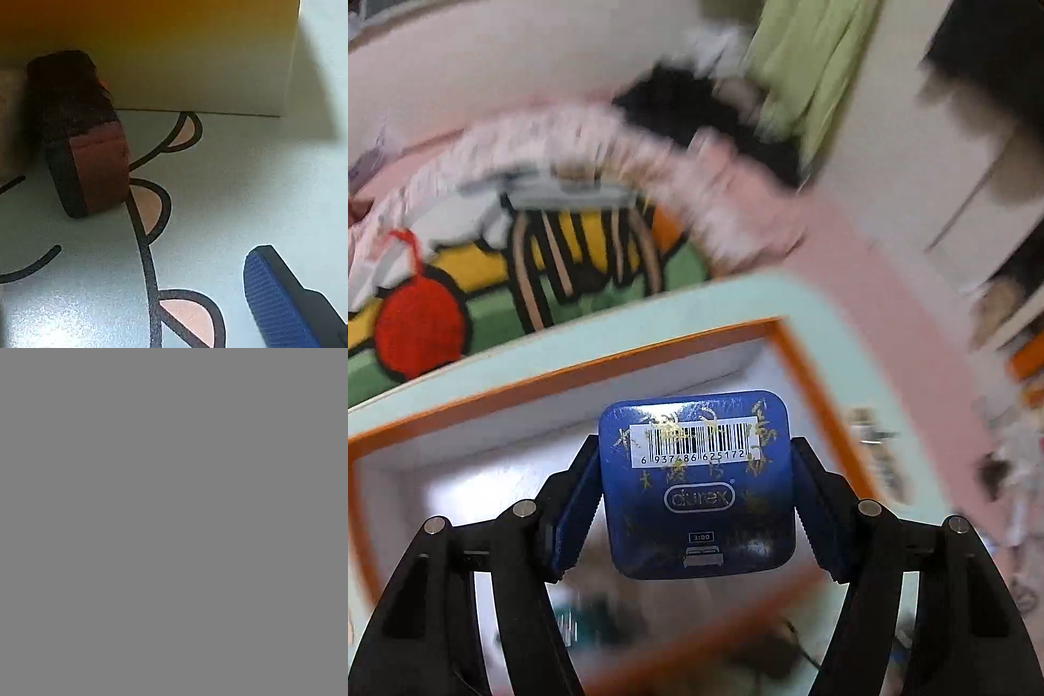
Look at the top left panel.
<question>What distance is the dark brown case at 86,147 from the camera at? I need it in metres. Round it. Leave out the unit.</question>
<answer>0.12</answer>
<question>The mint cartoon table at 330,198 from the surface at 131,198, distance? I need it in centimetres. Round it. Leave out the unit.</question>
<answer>8</answer>
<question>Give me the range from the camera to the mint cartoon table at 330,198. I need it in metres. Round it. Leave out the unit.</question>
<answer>0.15</answer>
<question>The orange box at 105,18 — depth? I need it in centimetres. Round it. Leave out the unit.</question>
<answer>15</answer>
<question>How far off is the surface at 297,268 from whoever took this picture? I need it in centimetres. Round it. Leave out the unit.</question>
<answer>13</answer>
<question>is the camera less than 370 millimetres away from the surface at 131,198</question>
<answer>yes</answer>
